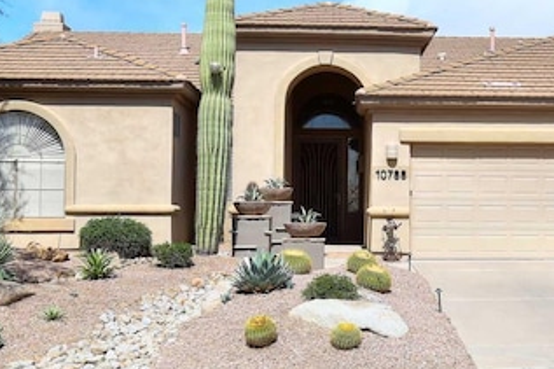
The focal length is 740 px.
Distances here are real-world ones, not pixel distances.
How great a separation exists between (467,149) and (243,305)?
302 inches

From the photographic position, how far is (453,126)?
15.7 metres

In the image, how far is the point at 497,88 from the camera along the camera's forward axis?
1583 cm

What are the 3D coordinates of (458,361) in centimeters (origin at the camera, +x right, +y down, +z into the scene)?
(194, 189, 779)

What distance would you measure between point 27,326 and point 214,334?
7.75ft

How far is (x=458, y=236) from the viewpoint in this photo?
50.8ft

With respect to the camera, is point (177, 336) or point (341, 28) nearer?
point (177, 336)

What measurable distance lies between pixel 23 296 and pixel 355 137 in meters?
11.4

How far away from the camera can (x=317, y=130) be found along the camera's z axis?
2056 centimetres

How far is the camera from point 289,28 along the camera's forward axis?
59.2ft

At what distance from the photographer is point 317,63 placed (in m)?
18.2

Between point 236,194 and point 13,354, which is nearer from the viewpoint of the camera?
point 13,354

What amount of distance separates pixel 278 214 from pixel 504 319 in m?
6.04

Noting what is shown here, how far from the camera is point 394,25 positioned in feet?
59.1

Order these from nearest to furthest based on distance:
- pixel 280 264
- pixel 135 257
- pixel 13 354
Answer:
1. pixel 13 354
2. pixel 280 264
3. pixel 135 257

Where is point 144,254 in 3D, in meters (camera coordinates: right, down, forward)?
(-2.60, 1.39, 15.20)

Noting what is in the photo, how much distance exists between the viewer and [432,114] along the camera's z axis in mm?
15789

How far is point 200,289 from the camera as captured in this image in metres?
12.2

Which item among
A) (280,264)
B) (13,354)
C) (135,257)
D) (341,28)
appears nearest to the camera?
(13,354)

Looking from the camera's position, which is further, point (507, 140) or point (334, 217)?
point (334, 217)

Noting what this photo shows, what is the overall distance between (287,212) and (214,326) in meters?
5.72

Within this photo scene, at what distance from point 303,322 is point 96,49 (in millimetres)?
10765

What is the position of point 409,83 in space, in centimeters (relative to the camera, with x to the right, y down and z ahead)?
(292, -223, 1610)
